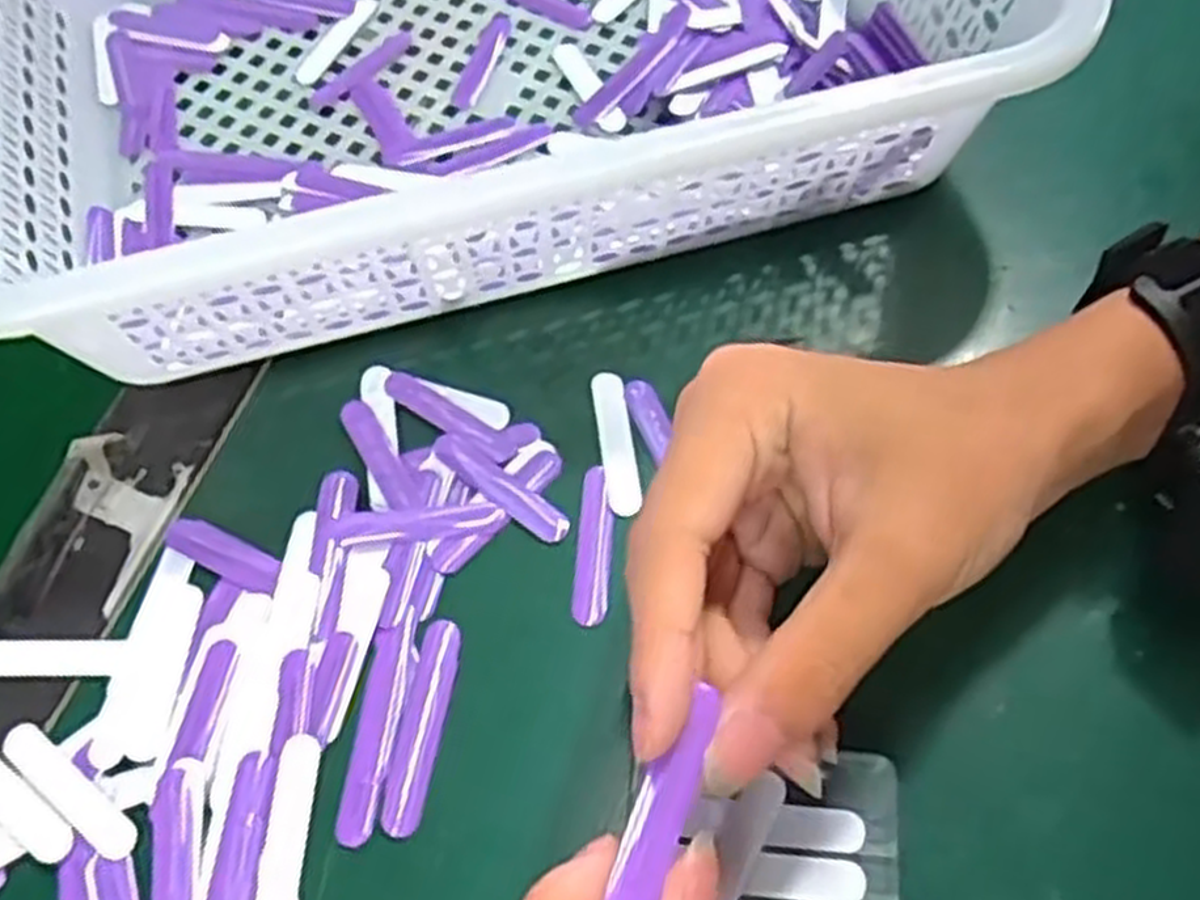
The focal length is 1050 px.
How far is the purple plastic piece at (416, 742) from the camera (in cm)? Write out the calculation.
Edge pixels: (447, 619), (391, 838)
Physical span ≈ 6.2 cm
Apparent span = √((447 − 391)² + (838 − 619)²) = 226 px
Depth = focal length × physical span / apparent span = 1050 × 6.2 / 226 = 28.8 cm
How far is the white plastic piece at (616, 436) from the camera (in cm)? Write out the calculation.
Edge pixels: (603, 372), (627, 518)
Physical span ≈ 4.7 cm
Apparent span = √((627 − 603)² + (518 − 372)²) = 148 px
Depth = focal length × physical span / apparent span = 1050 × 4.7 / 148 = 33.3 cm
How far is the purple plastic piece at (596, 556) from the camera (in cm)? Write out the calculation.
Edge pixels: (600, 467), (587, 628)
Physical span ≈ 4.8 cm
Apparent span = √((600 − 587)² + (628 − 467)²) = 162 px
Depth = focal length × physical span / apparent span = 1050 × 4.8 / 162 = 31.1 cm
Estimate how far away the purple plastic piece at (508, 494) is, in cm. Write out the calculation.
Edge pixels: (438, 437), (563, 539)
Physical span ≈ 5.0 cm
Apparent span = √((563 − 438)² + (539 − 437)²) = 161 px
Depth = focal length × physical span / apparent span = 1050 × 5.0 / 161 = 32.6 cm
